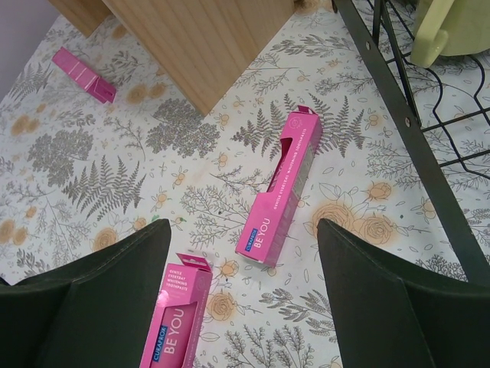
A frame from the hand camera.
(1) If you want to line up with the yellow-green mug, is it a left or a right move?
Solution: Right
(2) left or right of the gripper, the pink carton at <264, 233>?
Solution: Right
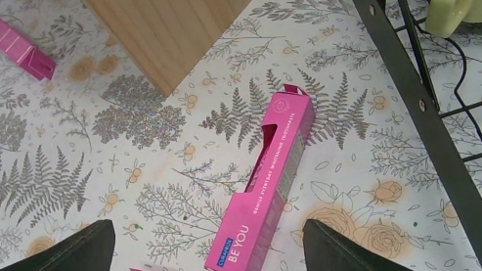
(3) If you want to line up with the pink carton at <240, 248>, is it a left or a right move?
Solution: Right
